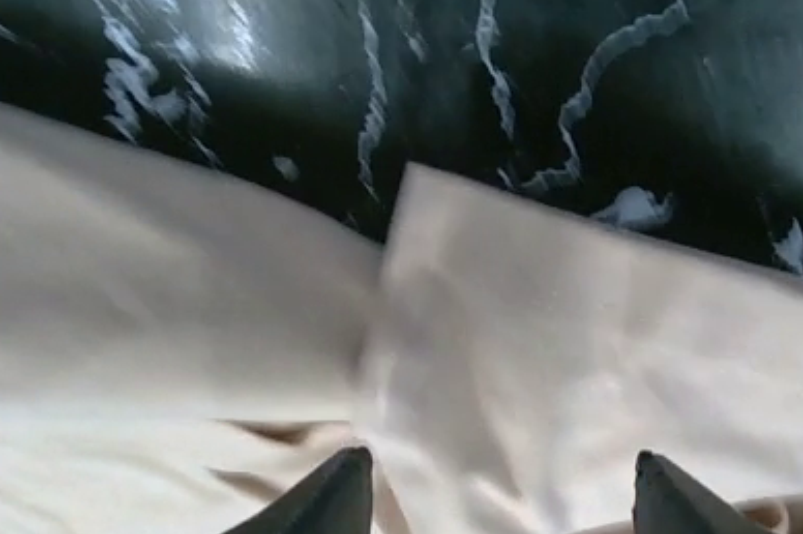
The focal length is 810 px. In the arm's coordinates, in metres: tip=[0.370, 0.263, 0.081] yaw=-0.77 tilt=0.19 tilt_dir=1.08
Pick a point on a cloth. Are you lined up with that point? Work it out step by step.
Cloth: pixel (110, 344)
Spot straight below the gripper: (508, 326)
Gap right in the picture: about -0.085 m
Gap up in the picture: about 0.004 m
Picture right, in the arm's axes = (cos(yaw), sin(yaw)) = (cos(-0.77), sin(-0.77)) = (0.718, -0.696)
Picture up, in the arm's axes = (-sin(yaw), cos(yaw)) = (0.696, 0.718)
Move = gap right * picture right + gap up * picture up = -0.085 * (0.718, -0.696) + 0.004 * (0.696, 0.718) = (-0.058, 0.062) m
New position = tip + move = (0.370, 0.263) + (-0.058, 0.062) = (0.312, 0.325) m
Length of the move = sqrt((-0.058)^2 + 0.062^2) = 0.085 m
Lined up (within 0.02 m)? 0.085 >= 0.02, so no
